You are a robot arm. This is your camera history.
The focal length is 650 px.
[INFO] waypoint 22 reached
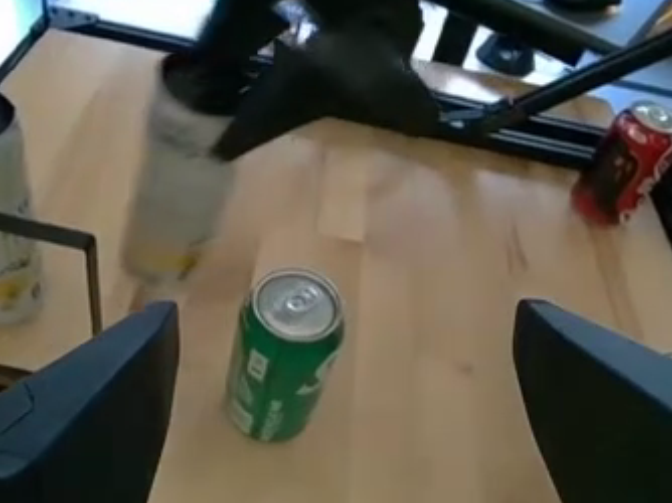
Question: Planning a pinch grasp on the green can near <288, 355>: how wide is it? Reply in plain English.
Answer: 59mm wide.

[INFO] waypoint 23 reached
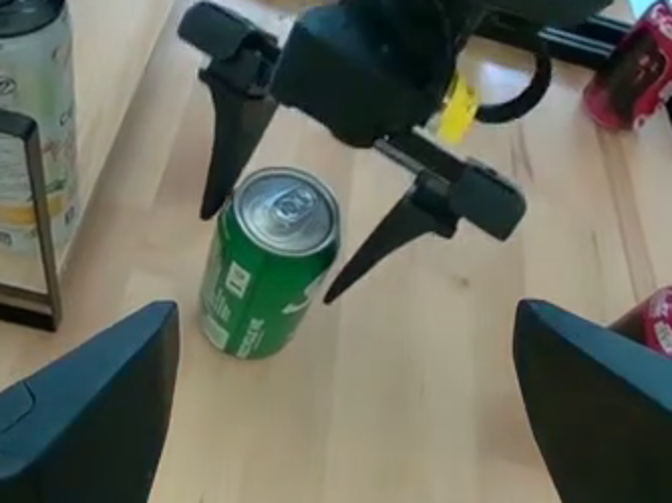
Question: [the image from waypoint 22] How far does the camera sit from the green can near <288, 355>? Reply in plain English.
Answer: About 374mm.

